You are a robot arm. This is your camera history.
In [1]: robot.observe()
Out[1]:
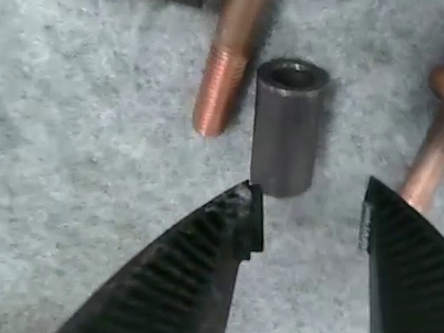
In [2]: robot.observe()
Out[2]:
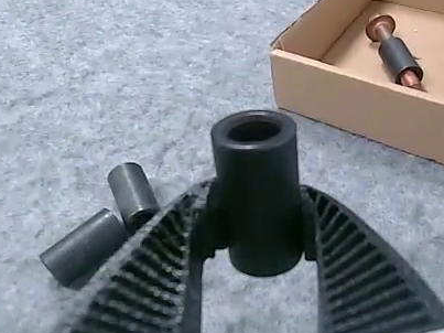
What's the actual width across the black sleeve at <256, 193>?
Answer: 21 mm.
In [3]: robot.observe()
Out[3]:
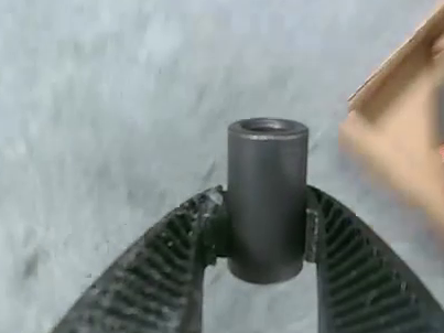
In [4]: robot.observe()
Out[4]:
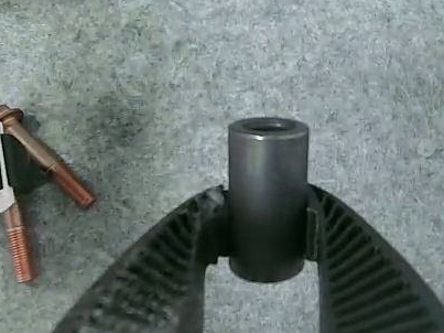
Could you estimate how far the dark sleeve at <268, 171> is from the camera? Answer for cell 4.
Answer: 121 mm.
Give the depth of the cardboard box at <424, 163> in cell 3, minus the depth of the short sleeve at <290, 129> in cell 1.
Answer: 162 mm.
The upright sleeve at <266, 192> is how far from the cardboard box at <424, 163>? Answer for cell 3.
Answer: 190 mm.
